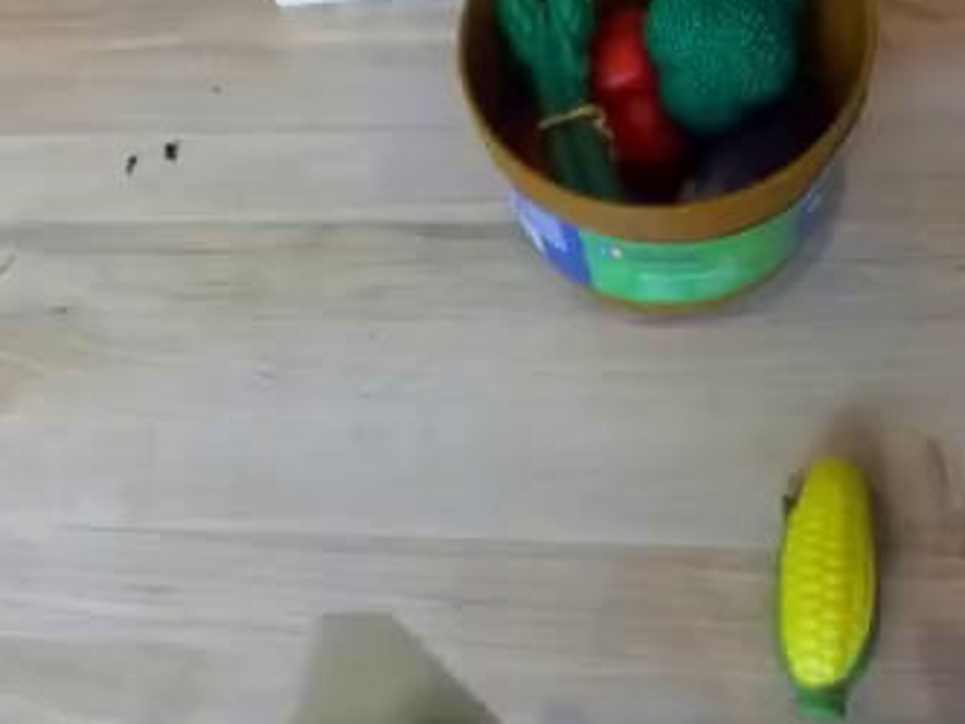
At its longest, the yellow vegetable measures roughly 90 mm.
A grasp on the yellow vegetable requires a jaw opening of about 32 mm.
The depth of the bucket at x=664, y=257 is 359 mm.
